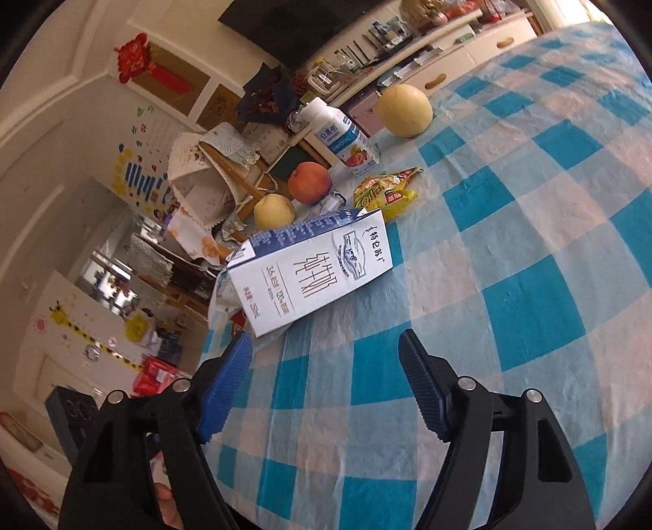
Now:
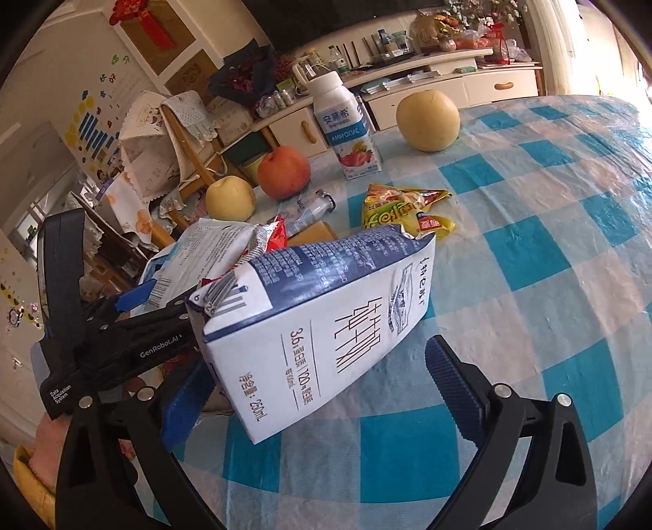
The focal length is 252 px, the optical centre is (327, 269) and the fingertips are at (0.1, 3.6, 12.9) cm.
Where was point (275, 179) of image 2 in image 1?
[302, 190]
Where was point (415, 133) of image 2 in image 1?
[395, 126]
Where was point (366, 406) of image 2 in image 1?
[357, 332]
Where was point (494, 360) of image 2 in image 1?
[442, 285]
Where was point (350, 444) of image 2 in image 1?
[347, 360]
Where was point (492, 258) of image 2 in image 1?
[447, 210]
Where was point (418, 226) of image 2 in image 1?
[386, 201]
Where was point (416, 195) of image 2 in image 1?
[391, 178]
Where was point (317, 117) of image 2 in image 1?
[317, 135]
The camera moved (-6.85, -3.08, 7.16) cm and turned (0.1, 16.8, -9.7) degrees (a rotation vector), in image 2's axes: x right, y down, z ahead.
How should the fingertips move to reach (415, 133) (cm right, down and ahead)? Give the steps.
In image 1: (395, 126)
Lens distortion: large, but it mostly cancels out here
Without the rotation = (395, 126) rotated by (-0.1, -16.8, 9.7) degrees = (342, 140)
Shift in x = 342 - 415 = -73 px
Pixels from centre = 342 - 327 = 15 px
Depth = (focal length * move right - pixels from centre * move ahead) / shift = (252 * (-6.85) - 15 * 7.16) / (-73) = (-1726.2 - 107.4) / (-73) = -1833.6 / (-73) = 25.1 cm
Right of the camera ~ 10.3 cm
Down from the camera ~ -16.0 cm
From the fingertips = (right, down, depth) - fingertips = (10.3, -16.0, 25.1) - (0.1, 3.6, 12.9) = (10.2, -19.6, 12.2) cm
Between the fingers? no
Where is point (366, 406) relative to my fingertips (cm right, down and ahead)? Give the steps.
In image 1: (357, 332)
Lens distortion: large, but it mostly cancels out here
Without the rotation = (357, 332) rotated by (-0.1, -16.8, 9.7) degrees = (271, 331)
Shift in x = 271 - 366 = -95 px
Pixels from centre = 271 - 327 = -56 px
Depth = (focal length * move right - pixels from centre * move ahead) / shift = (252 * (-6.85) - (-56) * 7.16) / (-95) = (-1726.2 - (-400.96)) / (-95) = -1325.24 / (-95) = 13.9 cm
Right of the camera ~ 2.4 cm
Down from the camera ~ 8.5 cm
From the fingertips = (right, down, depth) - fingertips = (2.4, 8.5, 13.9) - (0.1, 3.6, 12.9) = (2.3, 4.9, 1.0) cm
Between the fingers? no
